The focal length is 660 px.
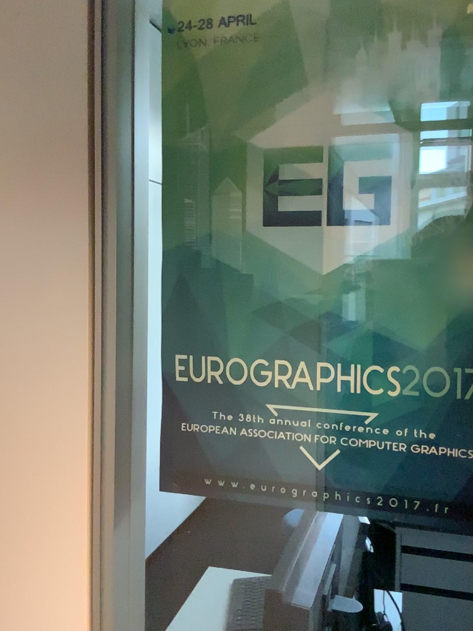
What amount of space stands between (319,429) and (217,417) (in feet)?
0.42

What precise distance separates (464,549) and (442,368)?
0.76m

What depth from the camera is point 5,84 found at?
29.4 inches

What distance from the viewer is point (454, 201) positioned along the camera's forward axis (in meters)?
0.71

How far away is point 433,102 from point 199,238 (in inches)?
12.3

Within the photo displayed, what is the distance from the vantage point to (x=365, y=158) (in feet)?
2.43

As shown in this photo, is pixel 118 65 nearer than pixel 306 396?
Yes

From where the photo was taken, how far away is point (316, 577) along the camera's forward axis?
3.43 ft

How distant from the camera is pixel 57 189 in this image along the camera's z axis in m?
0.74

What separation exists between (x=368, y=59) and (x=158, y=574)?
5.99 ft

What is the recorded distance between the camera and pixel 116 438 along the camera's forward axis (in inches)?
29.6

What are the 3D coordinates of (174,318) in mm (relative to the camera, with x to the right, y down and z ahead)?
(-79, 4, 837)

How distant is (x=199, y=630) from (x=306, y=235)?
1341 millimetres

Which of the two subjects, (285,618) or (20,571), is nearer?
(20,571)

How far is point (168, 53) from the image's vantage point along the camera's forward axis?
0.80 meters

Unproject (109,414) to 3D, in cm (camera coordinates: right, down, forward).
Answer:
(-14, 11, 74)

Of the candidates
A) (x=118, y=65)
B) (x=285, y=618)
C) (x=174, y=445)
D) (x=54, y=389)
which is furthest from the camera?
(x=285, y=618)

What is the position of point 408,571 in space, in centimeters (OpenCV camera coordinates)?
(36, 54, 139)

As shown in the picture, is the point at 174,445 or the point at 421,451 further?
the point at 174,445

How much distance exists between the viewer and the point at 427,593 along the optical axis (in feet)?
4.44

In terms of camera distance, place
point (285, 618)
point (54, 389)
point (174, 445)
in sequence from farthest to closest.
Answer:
point (285, 618)
point (174, 445)
point (54, 389)

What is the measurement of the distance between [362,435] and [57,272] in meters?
0.40

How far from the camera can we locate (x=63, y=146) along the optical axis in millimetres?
735
